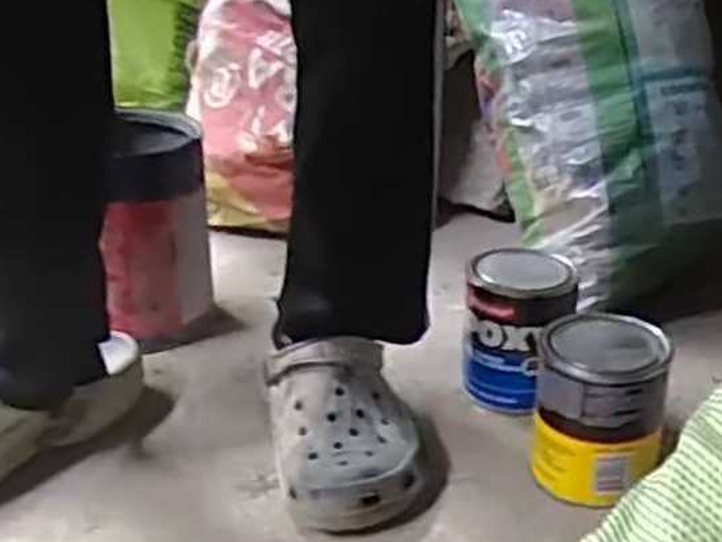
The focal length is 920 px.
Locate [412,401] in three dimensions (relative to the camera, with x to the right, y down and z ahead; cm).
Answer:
(4.9, 12.2, 86.1)

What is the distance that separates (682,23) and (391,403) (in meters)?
0.532

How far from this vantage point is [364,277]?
0.795 m

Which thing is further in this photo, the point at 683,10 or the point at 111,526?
the point at 683,10

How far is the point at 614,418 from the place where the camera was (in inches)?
26.35

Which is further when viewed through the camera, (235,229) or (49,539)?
(235,229)

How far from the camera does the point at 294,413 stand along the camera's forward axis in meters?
0.748

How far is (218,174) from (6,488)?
500 millimetres

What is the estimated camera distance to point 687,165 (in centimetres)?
95.4

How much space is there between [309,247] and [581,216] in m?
0.335

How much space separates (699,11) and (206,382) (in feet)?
2.121

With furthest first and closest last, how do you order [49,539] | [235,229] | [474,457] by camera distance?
[235,229] > [474,457] > [49,539]

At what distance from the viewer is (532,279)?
806 mm

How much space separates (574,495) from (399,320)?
0.676 ft

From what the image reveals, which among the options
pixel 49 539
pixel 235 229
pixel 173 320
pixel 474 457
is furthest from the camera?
pixel 235 229

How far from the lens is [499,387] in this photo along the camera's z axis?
2.708 feet

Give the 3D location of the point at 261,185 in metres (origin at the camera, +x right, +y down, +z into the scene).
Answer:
(-0.113, -0.101, 1.139)

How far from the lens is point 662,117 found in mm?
947

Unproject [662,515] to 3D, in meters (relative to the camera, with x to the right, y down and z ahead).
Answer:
(0.092, 0.075, 0.269)

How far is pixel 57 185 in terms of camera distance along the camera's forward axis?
80.2cm

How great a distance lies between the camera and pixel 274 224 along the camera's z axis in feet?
3.869

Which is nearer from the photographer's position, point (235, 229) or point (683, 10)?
point (683, 10)

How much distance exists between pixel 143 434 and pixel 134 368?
0.191 feet
